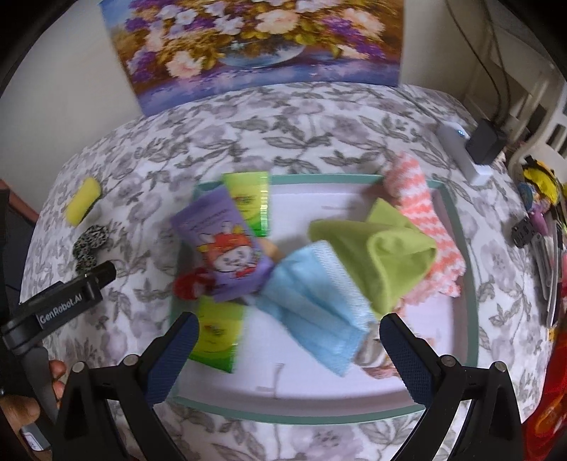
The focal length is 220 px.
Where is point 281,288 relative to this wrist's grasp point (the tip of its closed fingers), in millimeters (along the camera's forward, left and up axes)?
(34, 5, 7)

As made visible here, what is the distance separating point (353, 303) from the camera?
0.161 m

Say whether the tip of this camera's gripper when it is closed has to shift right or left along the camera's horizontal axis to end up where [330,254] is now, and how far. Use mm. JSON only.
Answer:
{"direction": "right", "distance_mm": 34}

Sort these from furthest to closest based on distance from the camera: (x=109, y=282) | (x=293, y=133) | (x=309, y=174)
(x=293, y=133) > (x=309, y=174) > (x=109, y=282)

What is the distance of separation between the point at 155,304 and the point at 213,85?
16.86 inches

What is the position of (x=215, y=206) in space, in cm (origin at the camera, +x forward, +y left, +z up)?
(19.1, 6.6, 4.0)

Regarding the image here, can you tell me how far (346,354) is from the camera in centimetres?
13.8

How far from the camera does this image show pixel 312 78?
337 millimetres

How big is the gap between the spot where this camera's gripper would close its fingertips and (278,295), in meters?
0.034

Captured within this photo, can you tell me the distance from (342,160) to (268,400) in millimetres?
283

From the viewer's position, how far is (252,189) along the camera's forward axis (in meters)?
0.198

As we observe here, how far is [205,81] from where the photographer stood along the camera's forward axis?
0.331m

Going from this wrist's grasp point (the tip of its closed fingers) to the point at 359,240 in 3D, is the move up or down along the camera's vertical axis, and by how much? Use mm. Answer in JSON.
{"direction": "up", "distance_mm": 43}

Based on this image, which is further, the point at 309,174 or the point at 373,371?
the point at 309,174

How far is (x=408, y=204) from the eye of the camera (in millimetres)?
177

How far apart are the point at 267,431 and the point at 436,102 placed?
62.0 cm

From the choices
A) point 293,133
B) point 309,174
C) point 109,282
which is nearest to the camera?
point 109,282

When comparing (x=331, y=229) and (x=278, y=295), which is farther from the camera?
(x=331, y=229)

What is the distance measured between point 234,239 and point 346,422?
0.180 m

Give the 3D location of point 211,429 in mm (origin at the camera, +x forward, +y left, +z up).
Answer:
(157, 79, -186)

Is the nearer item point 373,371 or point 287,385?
point 373,371

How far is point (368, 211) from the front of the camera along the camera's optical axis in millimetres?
224

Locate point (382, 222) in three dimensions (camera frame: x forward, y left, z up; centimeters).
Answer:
(18.3, -8.6, 2.5)

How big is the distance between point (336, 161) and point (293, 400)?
0.272 metres

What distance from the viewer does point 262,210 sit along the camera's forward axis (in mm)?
201

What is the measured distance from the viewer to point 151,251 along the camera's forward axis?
0.239 m

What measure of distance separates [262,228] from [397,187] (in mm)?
134
